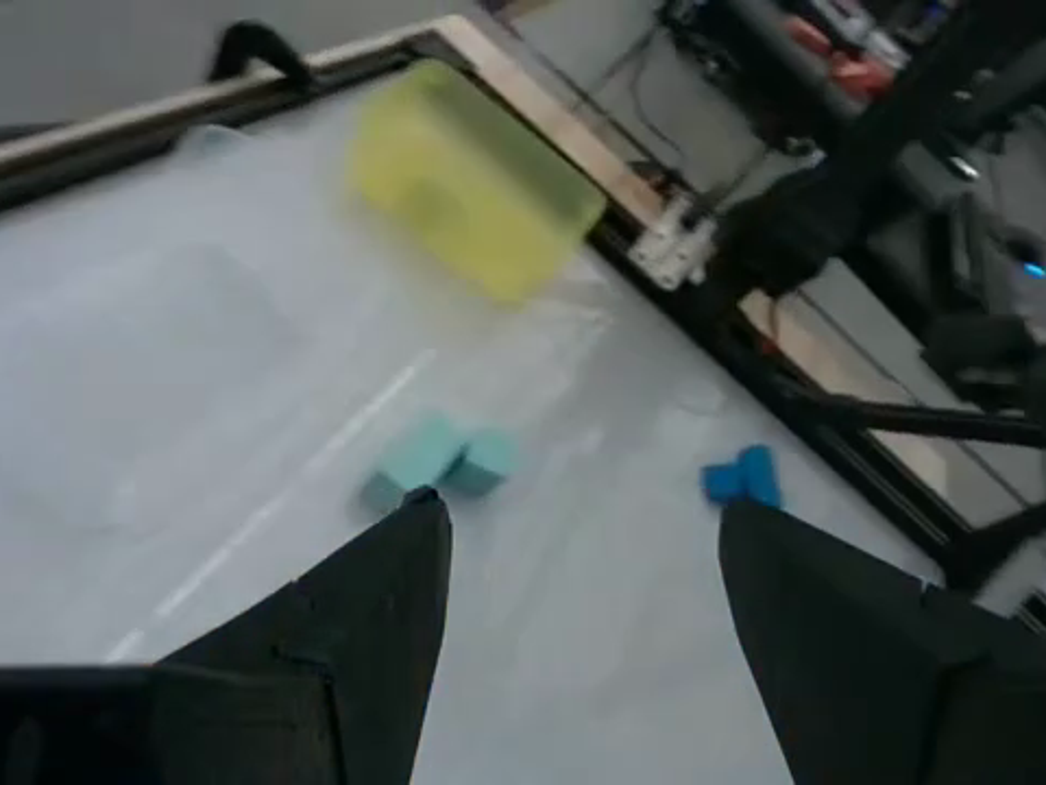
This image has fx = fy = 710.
<question>For a two-finger grasp, how wide is the pale teal block at <423, 450>?
[1] 3 cm
[2] 7 cm</question>
<answer>1</answer>
<question>The pale teal block at <423, 450> is how far from the camera?
[1] 16 cm
[2] 26 cm
[3] 10 cm
[4] 41 cm</question>
<answer>4</answer>
<question>The pale teal block at <423, 450>, length end to end?
[1] 3 cm
[2] 7 cm
[3] 4 cm</question>
<answer>2</answer>
